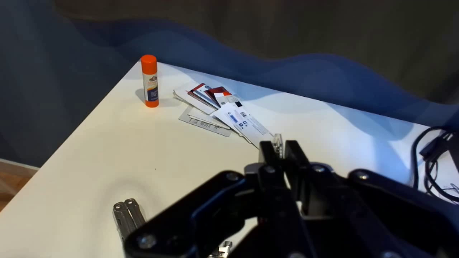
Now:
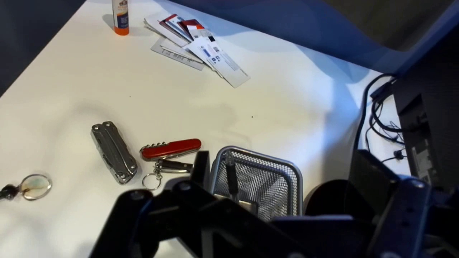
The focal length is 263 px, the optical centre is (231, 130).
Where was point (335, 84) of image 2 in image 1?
[376, 142]
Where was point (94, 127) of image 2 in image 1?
[115, 205]
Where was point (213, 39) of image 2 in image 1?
[240, 104]
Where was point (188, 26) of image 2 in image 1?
[215, 94]
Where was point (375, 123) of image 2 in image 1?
[432, 187]
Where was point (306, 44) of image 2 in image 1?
[337, 102]
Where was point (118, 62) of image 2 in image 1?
[146, 134]
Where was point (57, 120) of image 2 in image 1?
[82, 198]
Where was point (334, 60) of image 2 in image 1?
[370, 116]
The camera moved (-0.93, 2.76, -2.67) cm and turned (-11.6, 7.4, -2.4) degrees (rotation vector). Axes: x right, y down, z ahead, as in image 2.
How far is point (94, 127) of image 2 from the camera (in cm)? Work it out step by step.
Same point in image 1: (115, 205)
Lens distortion: small
With the camera's turn undone = (115, 205) rotated by (11.6, -7.4, 2.4) degrees = (75, 147)
Disparity in y = 147 − 127 = 20 px
Pixels from centre = 147 − 130 = 17 px
Depth = (focal length × move down − pixels from centre × move ahead) / disparity = (263 × 2.76 − 17 × (-2.67)) / 20 = (725.88 − (-45.39)) / 20 = 771.27 / 20 = 38.6 cm
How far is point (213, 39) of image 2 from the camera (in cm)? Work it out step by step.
Same point in image 1: (240, 104)
Lens distortion: small
With the camera's turn undone = (240, 104) rotated by (11.6, -7.4, 2.4) degrees = (208, 48)
Disparity in y = 48 − 39 = 9 px, too small to triangulate
Estimated depth ≈ 55.0 cm
